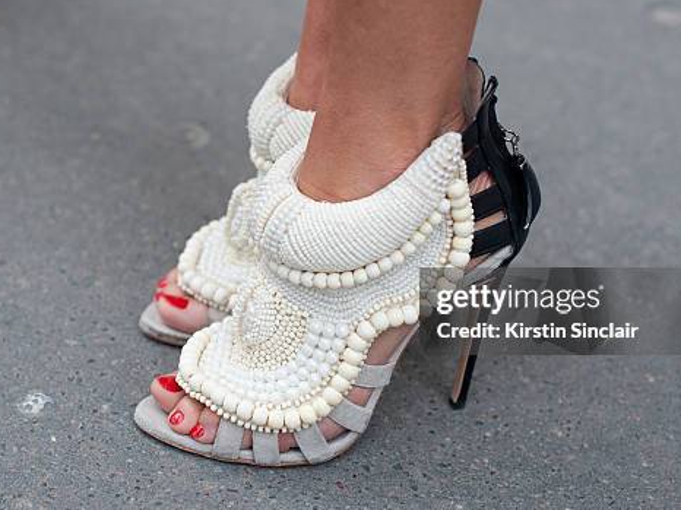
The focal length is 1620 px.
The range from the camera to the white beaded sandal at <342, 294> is 91.7 cm.
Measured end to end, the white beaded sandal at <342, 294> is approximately 26.0 cm.
